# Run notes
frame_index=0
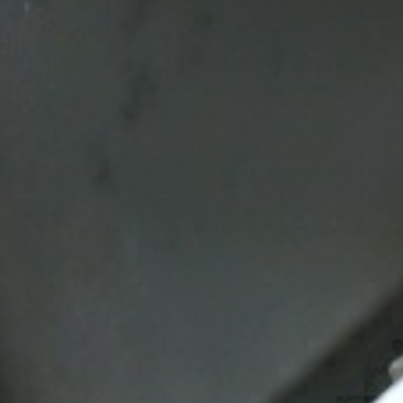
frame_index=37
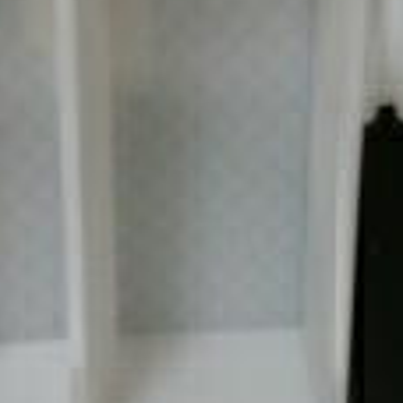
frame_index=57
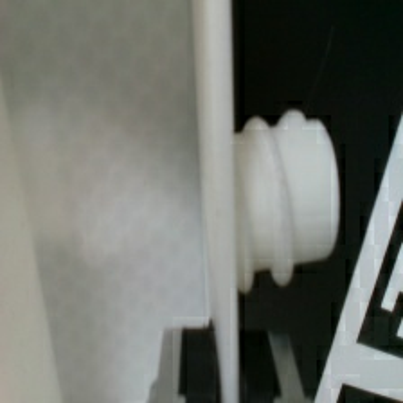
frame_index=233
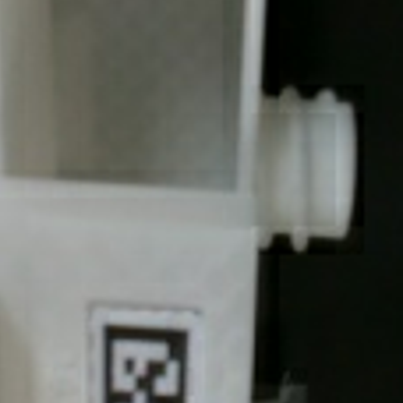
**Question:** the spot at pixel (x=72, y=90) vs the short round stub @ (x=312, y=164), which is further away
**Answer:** The spot at pixel (x=72, y=90) is more distant.

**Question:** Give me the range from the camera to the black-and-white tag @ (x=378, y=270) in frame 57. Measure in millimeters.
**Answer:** Its depth is about 121 mm.

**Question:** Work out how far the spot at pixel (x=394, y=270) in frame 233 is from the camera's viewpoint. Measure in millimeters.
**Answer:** Somewhere near 184 mm.

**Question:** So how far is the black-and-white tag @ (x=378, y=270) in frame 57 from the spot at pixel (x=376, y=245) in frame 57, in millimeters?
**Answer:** Roughly 7 mm in a straight line.

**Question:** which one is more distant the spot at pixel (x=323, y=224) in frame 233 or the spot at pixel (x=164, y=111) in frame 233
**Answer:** The spot at pixel (x=164, y=111) in frame 233.

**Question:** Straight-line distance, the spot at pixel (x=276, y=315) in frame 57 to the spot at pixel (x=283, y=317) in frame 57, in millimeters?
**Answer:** I'd say 3 mm.

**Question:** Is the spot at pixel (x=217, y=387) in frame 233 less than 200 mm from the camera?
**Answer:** Yes.

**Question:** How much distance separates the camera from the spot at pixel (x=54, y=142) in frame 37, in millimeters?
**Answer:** 173 mm or so.

